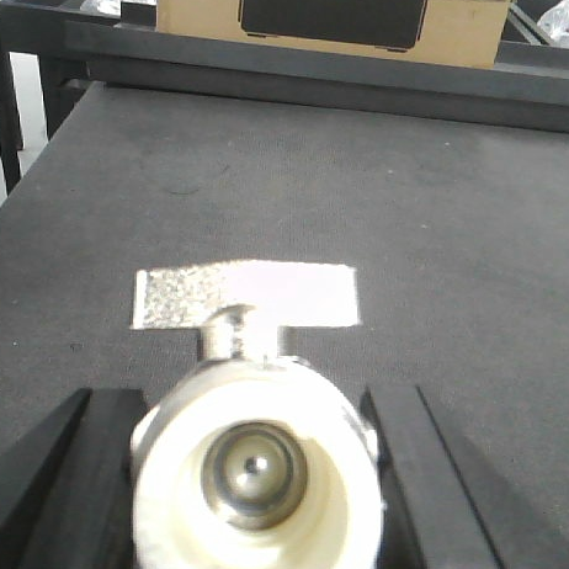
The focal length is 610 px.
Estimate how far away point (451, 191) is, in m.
0.704
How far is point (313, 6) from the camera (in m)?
0.806
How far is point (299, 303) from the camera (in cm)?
15.2
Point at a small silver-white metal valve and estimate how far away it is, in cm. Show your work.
Location: (255, 472)
Endpoints: (145, 417), (360, 417)
Size in pixels = 360 - 145 = 215 px
Actual size ≈ 3.4 cm
Distance from the camera = focal length × actual size / size in pixels = 610 × 3.4 / 215 = 9.6 cm
